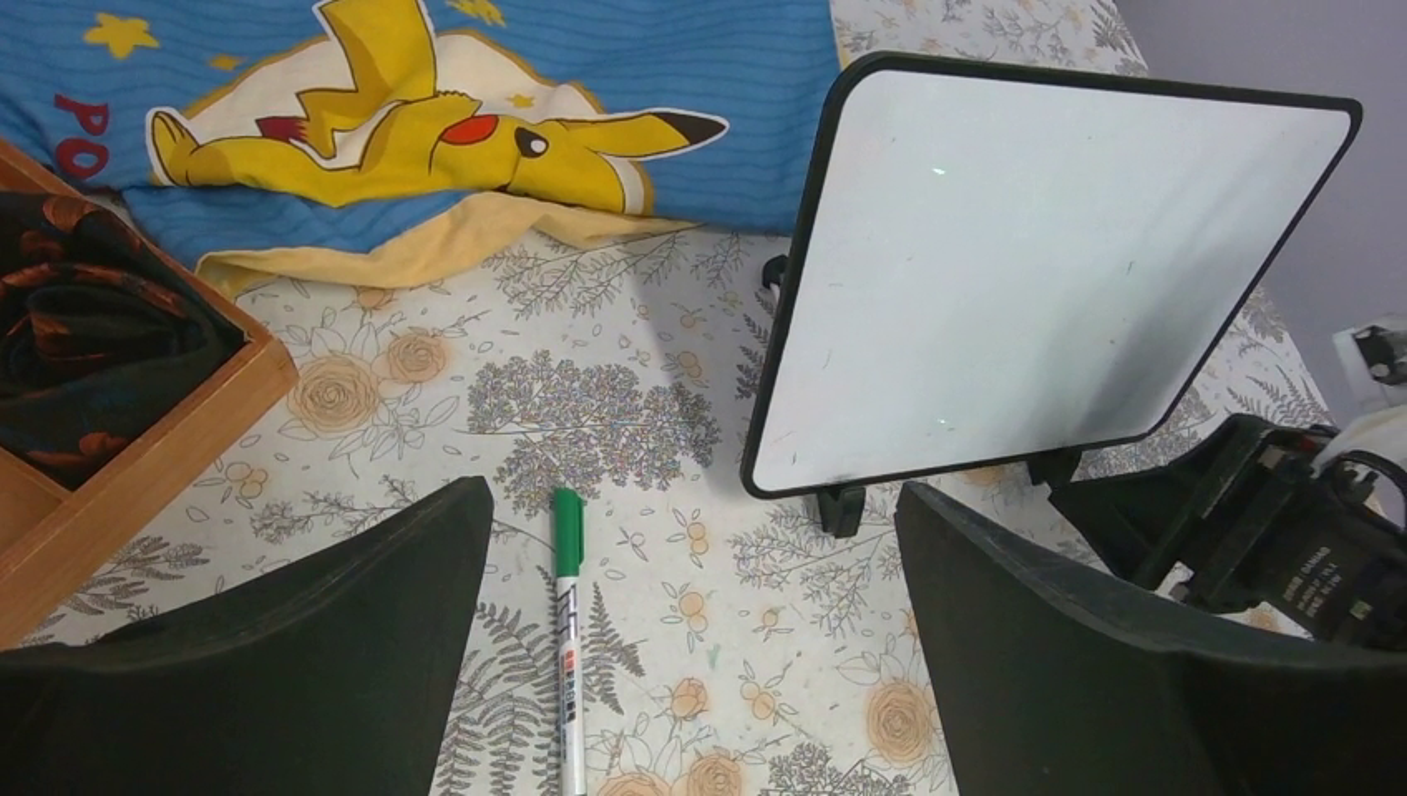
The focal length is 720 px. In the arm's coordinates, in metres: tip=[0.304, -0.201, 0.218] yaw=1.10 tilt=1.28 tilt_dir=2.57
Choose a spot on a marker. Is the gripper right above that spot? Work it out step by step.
Marker: pixel (564, 498)
Where the gripper would land: (555, 605)
Error right in the image ≈ 0.000 m
Error up in the image ≈ 0.049 m
Image right, in the arm's axes = (cos(yaw), sin(yaw)) = (cos(1.10), sin(1.10)) = (0.454, 0.891)
Image up, in the arm's axes = (-sin(yaw), cos(yaw)) = (-0.891, 0.454)
Move = error right × image right + error up × image up = 0.000 × (0.454, 0.891) + 0.049 × (-0.891, 0.454) = (-0.044, 0.022) m
Goal = tip + move = (0.304, -0.201) + (-0.044, 0.022) = (0.260, -0.179) m
Length of the move = √((-0.044)² + 0.022²) = 0.049 m
Lined up (within 0.02 m)? 0.049 ≥ 0.02, so no
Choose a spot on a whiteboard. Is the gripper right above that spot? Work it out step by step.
Whiteboard: pixel (1047, 219)
Where the gripper would land: (555, 605)
Error right in the image ≈ 0.181 m
Error up in the image ≈ 0.156 m
Image right, in the arm's axes = (cos(yaw), sin(yaw)) = (cos(1.10), sin(1.10)) = (0.454, 0.891)
Image up, in the arm's axes = (-sin(yaw), cos(yaw)) = (-0.891, 0.454)
Move = error right × image right + error up × image up = 0.181 × (0.454, 0.891) + 0.156 × (-0.891, 0.454) = (-0.057, 0.232) m
Goal = tip + move = (0.304, -0.201) + (-0.057, 0.232) = (0.247, 0.031) m
Length of the move = √((-0.057)² + 0.232²) = 0.239 m
Lined up (within 0.02 m)? 0.239 ≥ 0.02, so no
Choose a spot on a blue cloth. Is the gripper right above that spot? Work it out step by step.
Blue cloth: pixel (730, 58)
Where the gripper would land: (555, 605)
Error right in the image ≈ 0.076 m
Error up in the image ≈ 0.334 m
Image right, in the arm's axes = (cos(yaw), sin(yaw)) = (cos(1.10), sin(1.10)) = (0.454, 0.891)
Image up, in the arm's axes = (-sin(yaw), cos(yaw)) = (-0.891, 0.454)
Move = error right × image right + error up × image up = 0.076 × (0.454, 0.891) + 0.334 × (-0.891, 0.454) = (-0.263, 0.219) m
Goal = tip + move = (0.304, -0.201) + (-0.263, 0.219) = (0.041, 0.018) m
Length of the move = √((-0.263)² + 0.219²) = 0.342 m
Lined up (within 0.02 m)? 0.342 ≥ 0.02, so no
